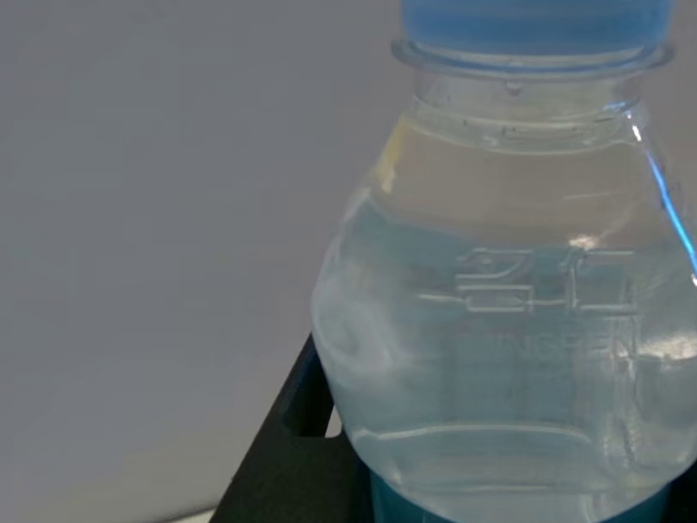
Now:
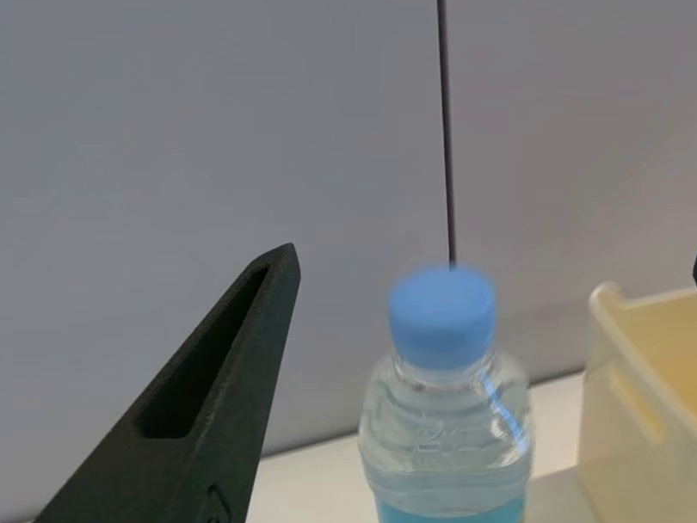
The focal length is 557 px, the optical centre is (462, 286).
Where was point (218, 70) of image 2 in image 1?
[239, 180]
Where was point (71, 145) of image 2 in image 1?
[116, 246]
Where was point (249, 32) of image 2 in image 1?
[266, 150]
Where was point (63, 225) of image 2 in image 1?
[107, 309]
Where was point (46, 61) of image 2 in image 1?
[98, 183]
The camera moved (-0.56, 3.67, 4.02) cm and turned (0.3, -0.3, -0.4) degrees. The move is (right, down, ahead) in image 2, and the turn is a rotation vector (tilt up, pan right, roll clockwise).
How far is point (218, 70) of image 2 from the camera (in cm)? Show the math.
In image 1: (239, 180)
Lens distortion: small
Corrected for the turn = (239, 180) rotated by (-0.3, 0.3, 0.4) degrees = (243, 182)
Parallax in y = 182 - 70 = 112 px
Pixels from centre = 182 - 286 = -104 px
Depth = (focal length × move down - pixels from centre × move ahead) / parallax = (557 × 3.67 - (-104) × 4.02) / 112 = (2044.19 - (-418.08)) / 112 = 2462.27 / 112 = 22.0 cm
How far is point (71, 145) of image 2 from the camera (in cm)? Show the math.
In image 1: (116, 246)
Lens distortion: small
Corrected for the turn = (116, 246) rotated by (-0.3, 0.3, 0.4) degrees = (120, 247)
Parallax in y = 247 - 145 = 102 px
Pixels from centre = 247 - 286 = -39 px
Depth = (focal length × move down - pixels from centre × move ahead) / parallax = (557 × 3.67 - (-39) × 4.02) / 102 = (2044.19 - (-156.78)) / 102 = 2200.97 / 102 = 21.6 cm
